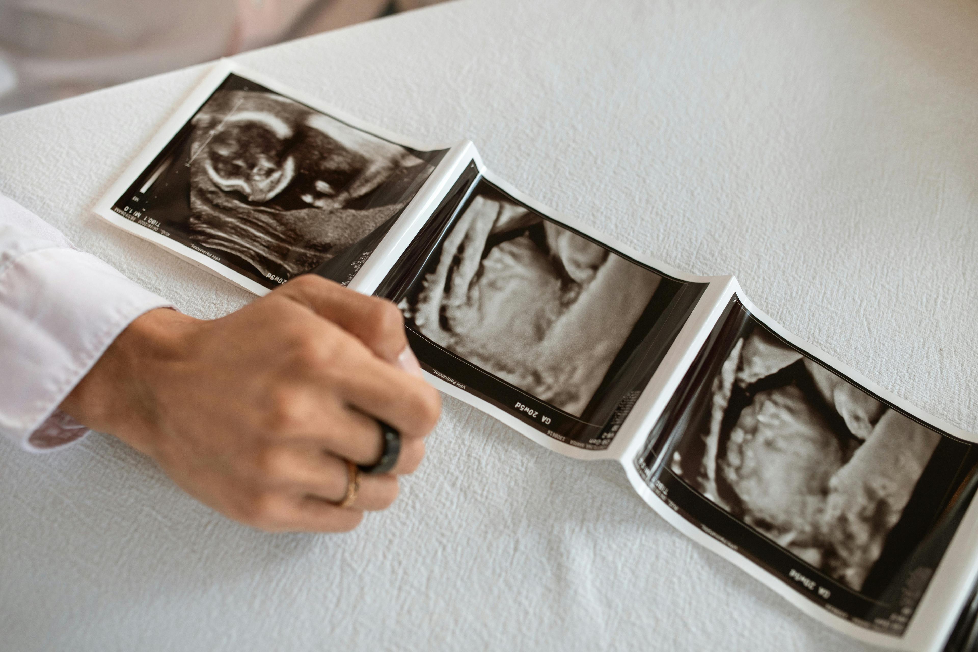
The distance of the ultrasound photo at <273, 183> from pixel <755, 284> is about 145 mm.
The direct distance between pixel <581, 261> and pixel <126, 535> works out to 138 mm.
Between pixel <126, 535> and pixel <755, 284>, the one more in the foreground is pixel <126, 535>.
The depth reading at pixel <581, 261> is 221 mm.
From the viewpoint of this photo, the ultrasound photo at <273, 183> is 229 mm away.
